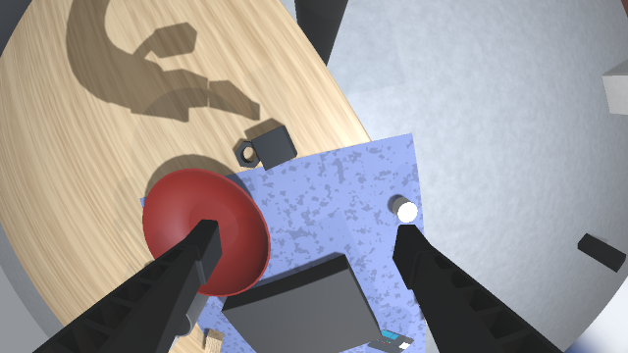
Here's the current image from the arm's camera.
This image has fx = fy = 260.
- Where along the depth axis is the spot at x=167, y=48, counting from the camera?
a. 423mm
b. 302mm
- b. 302mm
- Figure out whether the block @ x=275, y=147 or the box @ x=305, y=312 is nearer the camera.
a. the block
b. the box
- a. the block
- i need the depth for the cap @ x=404, y=209
a. 330mm
b. 483mm
c. 225mm
- a. 330mm
- Not the pixel distance, the real one: how far is the nut @ x=242, y=157 from the card @ x=392, y=342?
a. 712mm
b. 436mm
c. 1162mm
d. 1897mm
- b. 436mm
- How far from the camera would you say the bowl @ x=209, y=201 is?
a. 556mm
b. 1441mm
c. 345mm
d. 895mm
- c. 345mm
- Which sits closer to the camera, the card @ x=392, y=342 or the nut @ x=242, y=157, in this frame?
a. the nut
b. the card
- a. the nut
